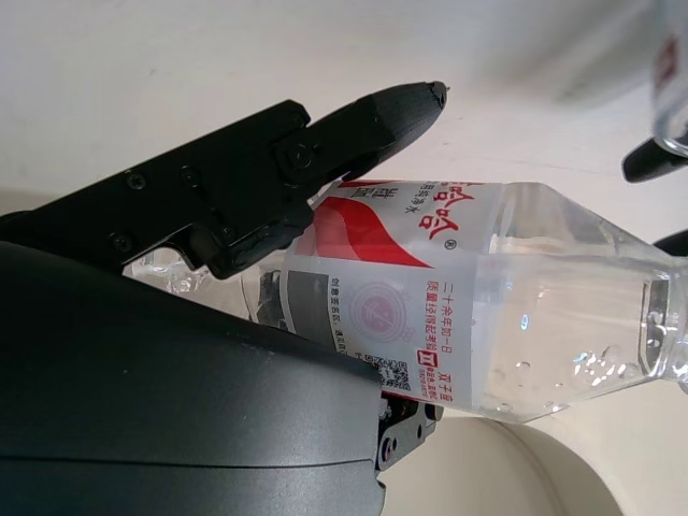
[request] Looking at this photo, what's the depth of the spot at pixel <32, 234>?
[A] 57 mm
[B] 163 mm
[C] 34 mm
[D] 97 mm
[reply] A
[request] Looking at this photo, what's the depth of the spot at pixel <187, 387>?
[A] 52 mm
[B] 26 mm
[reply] A
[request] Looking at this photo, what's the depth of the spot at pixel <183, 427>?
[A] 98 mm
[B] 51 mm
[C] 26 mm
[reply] B
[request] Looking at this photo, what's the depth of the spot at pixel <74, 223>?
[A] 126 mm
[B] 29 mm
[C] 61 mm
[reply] C
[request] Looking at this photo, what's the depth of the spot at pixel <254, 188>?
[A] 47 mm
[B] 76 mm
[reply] B
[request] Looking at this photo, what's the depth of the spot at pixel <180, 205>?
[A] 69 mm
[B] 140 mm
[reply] A
